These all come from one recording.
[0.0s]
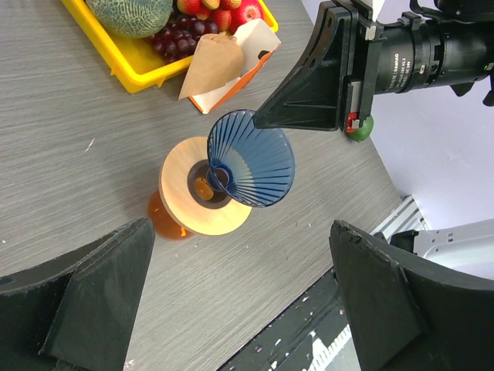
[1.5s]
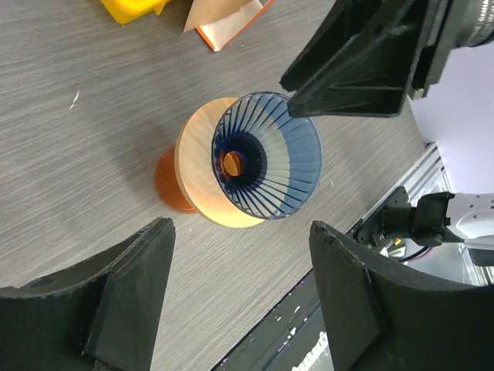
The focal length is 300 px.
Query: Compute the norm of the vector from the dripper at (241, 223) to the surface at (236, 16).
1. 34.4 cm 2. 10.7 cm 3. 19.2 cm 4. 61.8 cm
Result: 1. 34.4 cm
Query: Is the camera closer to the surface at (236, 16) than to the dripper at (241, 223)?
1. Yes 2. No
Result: 2. No
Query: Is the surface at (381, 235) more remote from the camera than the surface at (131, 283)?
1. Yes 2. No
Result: 1. Yes
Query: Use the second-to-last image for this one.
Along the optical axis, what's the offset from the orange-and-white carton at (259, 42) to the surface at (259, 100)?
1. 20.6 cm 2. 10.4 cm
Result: 2. 10.4 cm
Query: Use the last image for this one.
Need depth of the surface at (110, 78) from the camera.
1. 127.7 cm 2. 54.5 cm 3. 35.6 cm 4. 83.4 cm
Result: 3. 35.6 cm
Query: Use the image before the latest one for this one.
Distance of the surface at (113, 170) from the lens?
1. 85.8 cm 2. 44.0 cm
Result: 2. 44.0 cm
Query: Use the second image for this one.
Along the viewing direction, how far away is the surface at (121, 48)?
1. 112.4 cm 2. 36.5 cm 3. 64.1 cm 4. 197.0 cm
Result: 2. 36.5 cm
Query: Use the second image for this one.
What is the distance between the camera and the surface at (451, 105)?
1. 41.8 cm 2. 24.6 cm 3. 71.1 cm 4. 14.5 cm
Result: 3. 71.1 cm
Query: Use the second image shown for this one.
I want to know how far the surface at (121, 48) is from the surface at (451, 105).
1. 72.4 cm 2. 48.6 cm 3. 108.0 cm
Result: 1. 72.4 cm
